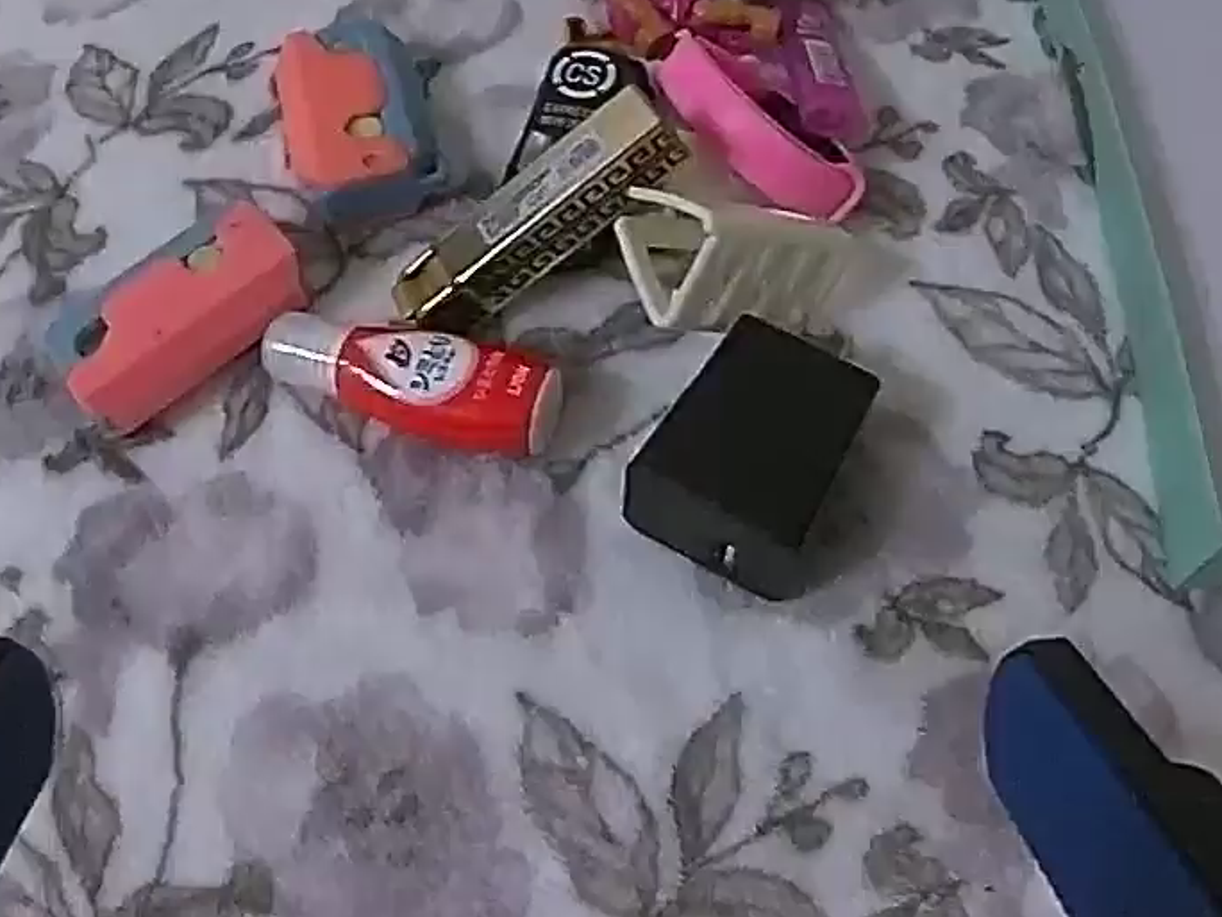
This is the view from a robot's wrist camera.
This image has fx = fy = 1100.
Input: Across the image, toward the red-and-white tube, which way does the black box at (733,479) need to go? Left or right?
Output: Left
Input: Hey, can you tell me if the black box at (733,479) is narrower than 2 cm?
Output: No
